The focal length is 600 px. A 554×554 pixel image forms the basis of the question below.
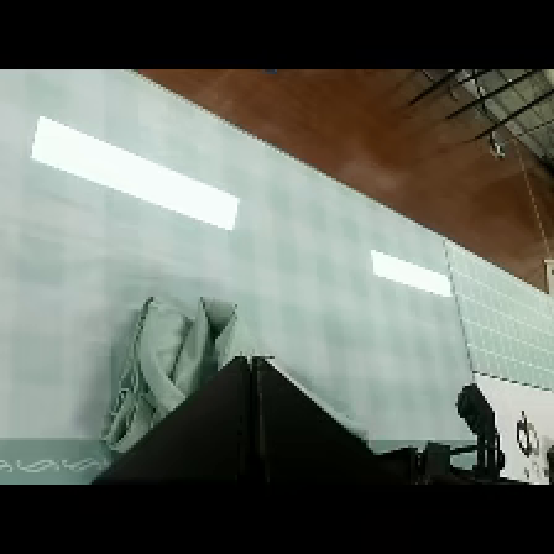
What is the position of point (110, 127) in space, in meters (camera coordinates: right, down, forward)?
(-0.140, -0.151, 0.563)

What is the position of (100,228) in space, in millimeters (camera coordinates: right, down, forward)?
(-138, -50, 517)

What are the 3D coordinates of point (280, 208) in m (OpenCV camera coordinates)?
(0.028, -0.096, 0.731)

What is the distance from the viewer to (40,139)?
500 millimetres

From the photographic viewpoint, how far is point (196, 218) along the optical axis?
0.613 metres

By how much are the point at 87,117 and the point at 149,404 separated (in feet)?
0.881

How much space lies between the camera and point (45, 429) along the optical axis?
1.397 ft

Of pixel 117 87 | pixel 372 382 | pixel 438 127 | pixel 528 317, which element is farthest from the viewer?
pixel 438 127

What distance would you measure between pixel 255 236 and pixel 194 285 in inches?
5.00

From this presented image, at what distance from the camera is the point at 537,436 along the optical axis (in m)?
1.091

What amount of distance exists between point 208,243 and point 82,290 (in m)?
0.166

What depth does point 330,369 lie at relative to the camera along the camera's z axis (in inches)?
27.68

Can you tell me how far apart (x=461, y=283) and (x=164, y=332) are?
0.709 meters

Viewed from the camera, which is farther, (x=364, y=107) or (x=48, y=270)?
(x=364, y=107)

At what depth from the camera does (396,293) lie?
34.91 inches

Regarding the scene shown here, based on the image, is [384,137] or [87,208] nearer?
[87,208]

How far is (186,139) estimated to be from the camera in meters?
0.640

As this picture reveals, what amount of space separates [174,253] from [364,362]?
317 millimetres

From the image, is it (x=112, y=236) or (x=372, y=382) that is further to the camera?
(x=372, y=382)

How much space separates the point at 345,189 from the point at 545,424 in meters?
0.647

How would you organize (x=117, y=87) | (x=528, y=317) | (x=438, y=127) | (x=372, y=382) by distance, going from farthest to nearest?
(x=438, y=127) > (x=528, y=317) > (x=372, y=382) > (x=117, y=87)

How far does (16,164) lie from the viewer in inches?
18.70

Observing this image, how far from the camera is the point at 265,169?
734mm
